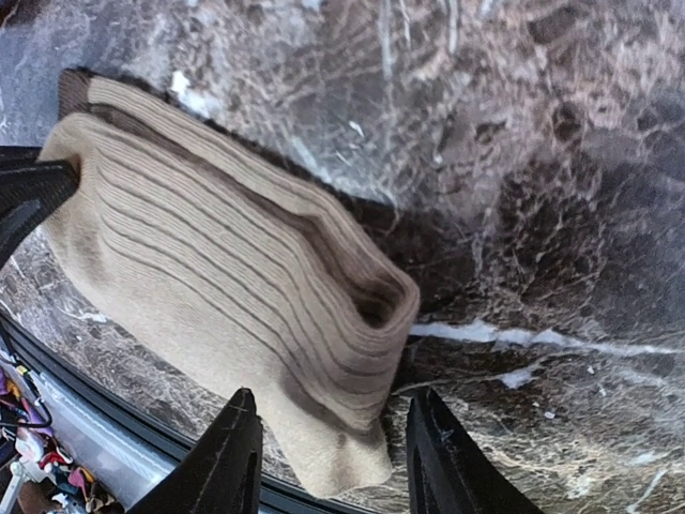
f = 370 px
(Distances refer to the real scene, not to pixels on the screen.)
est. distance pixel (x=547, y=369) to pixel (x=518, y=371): 0.8 cm
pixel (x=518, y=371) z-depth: 8.6 cm
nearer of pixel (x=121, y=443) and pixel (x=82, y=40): Pixel (x=82, y=40)
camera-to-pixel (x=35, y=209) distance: 10.2 cm
